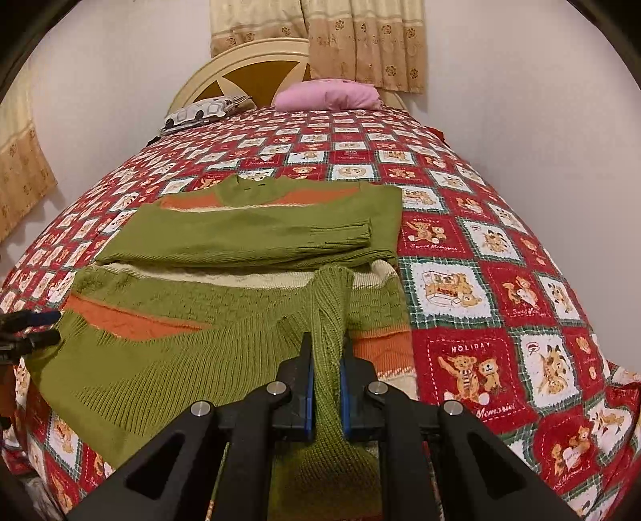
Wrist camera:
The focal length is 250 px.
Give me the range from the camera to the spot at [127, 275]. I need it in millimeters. 216 mm
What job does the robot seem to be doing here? Folding a sweater
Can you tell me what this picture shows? It shows a partly folded green knit garment with orange and cream stripes on a bed, with black gripper arms reaching in from the front and two pillows by the headboard.
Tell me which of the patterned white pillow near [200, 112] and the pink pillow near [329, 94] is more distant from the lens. the patterned white pillow
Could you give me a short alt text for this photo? Black gripper arms handle a green, orange and cream sweater on a bed with a red teddy-bear cover.
